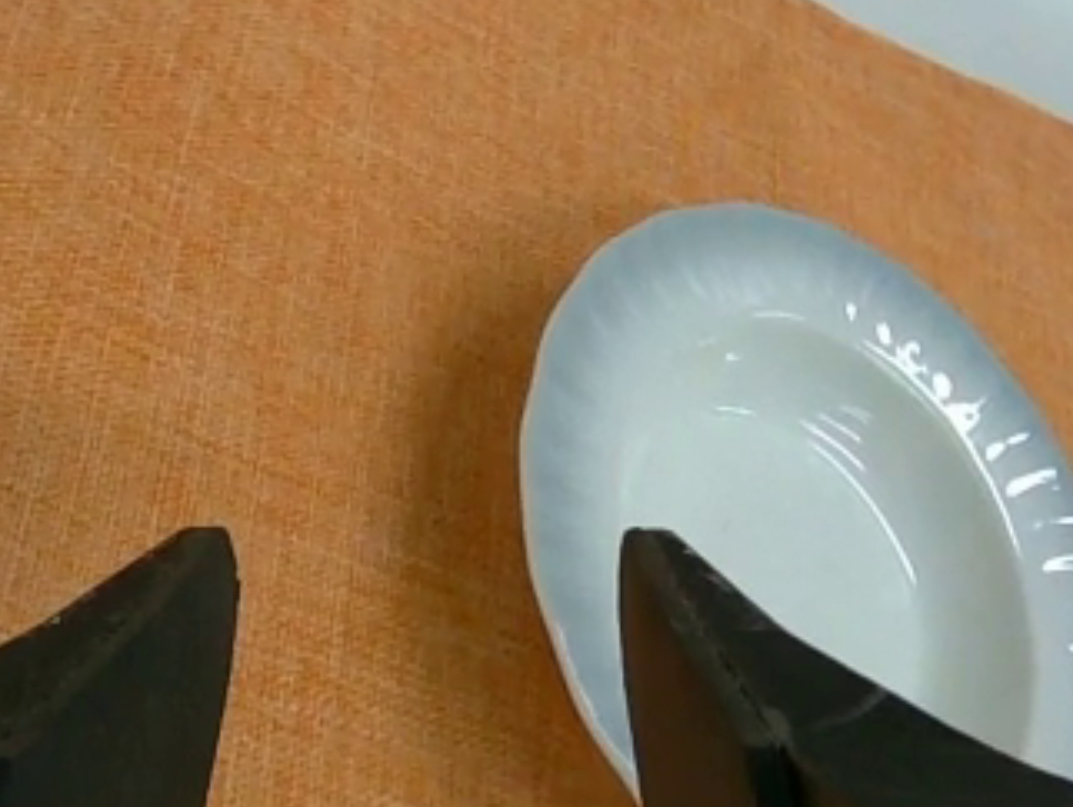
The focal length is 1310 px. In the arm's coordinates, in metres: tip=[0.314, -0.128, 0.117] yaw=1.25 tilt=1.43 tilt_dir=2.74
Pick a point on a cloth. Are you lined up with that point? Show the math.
Cloth: pixel (208, 198)
Spot straight below the gripper: (163, 764)
Offset right in the image ≈ -0.008 m, after correcting for the viewing angle (in raw pixels, the point is right of the landing spot)
Offset up in the image ≈ 0.116 m
Image right, in the arm's axes = (cos(yaw), sin(yaw)) = (cos(1.25), sin(1.25)) = (0.315, 0.949)
Image up, in the arm's axes = (-sin(yaw), cos(yaw)) = (-0.949, 0.315)
Move = offset right · image right + offset up · image up = -0.008 · (0.315, 0.949) + 0.116 · (-0.949, 0.315) = (-0.113, 0.029) m
New position = tip + move = (0.314, -0.128) + (-0.113, 0.029) = (0.201, -0.099) m
Distance to move = √((-0.113)² + 0.029²) = 0.117 m
Lined up (within 0.02 m)? 0.117 ≥ 0.02, so no
